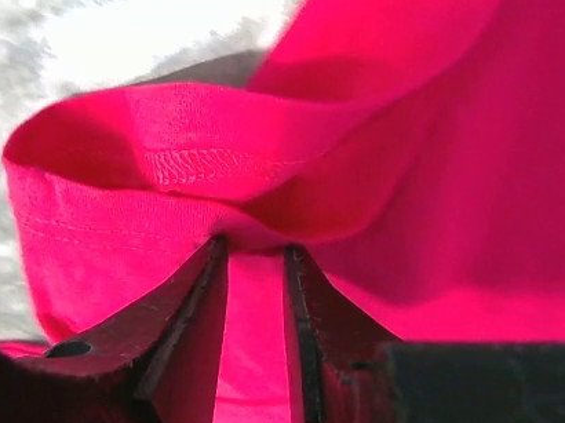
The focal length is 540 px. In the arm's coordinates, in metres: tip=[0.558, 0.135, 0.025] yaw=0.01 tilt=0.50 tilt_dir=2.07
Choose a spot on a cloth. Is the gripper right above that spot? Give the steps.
Cloth: at (469, 123)
Where the gripper would land: (253, 250)
Error right in the image ≈ 0.050 m
Error up in the image ≈ 0.040 m
Image right, in the arm's axes = (cos(yaw), sin(yaw)) = (cos(0.01), sin(0.01)) = (1.000, 0.010)
Image up, in the arm's axes = (-sin(yaw), cos(yaw)) = (-0.010, 1.000)
Move = error right × image right + error up × image up = 0.050 × (1.000, 0.010) + 0.040 × (-0.010, 1.000) = (0.050, 0.041) m
Goal = tip + move = (0.558, 0.135) + (0.050, 0.041) = (0.608, 0.176) m
Distance to move = √(0.050² + 0.041²) = 0.065 m
Lined up (within 0.02 m)? 0.065 ≥ 0.02, so no
